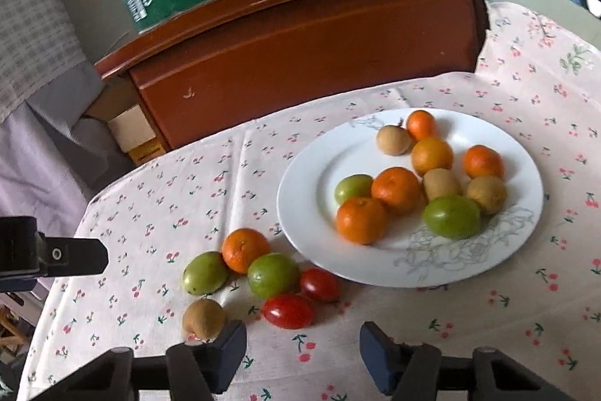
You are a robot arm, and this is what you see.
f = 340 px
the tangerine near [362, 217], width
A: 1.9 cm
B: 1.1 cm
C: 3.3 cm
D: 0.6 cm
C
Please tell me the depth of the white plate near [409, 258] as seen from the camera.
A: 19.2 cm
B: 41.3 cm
A
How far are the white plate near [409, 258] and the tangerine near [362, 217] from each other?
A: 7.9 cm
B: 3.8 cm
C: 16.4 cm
B
